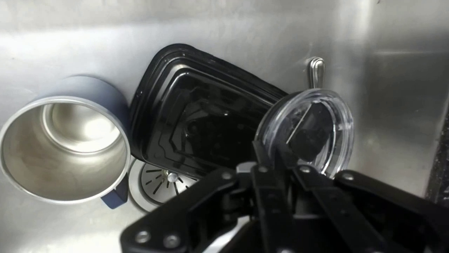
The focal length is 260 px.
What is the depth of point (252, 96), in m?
0.277
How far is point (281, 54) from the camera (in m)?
0.322
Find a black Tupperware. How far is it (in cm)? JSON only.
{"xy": [203, 102], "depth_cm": 26.3}
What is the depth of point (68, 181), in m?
0.232
